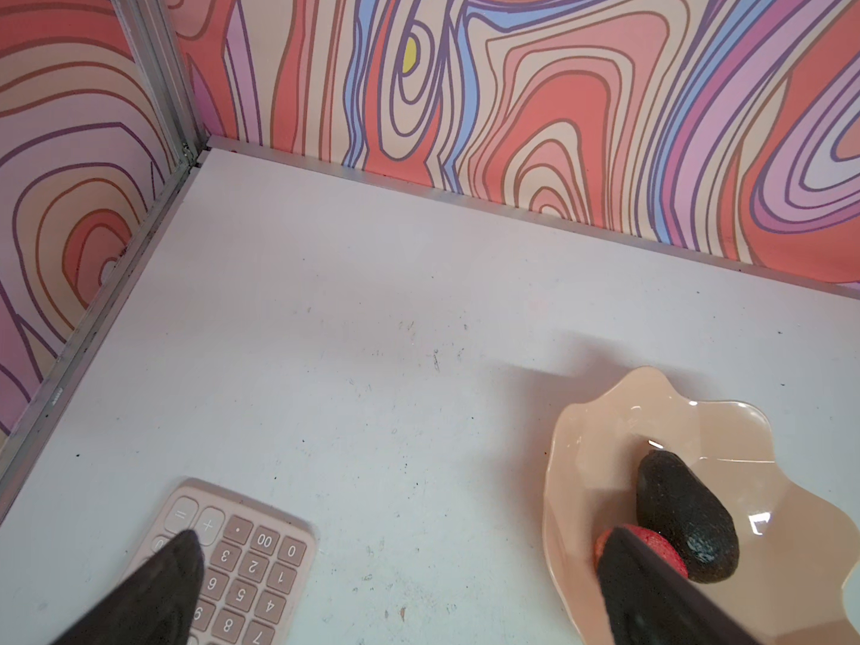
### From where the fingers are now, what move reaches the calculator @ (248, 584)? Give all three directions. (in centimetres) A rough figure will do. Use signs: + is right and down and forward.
[-10, 19, 12]

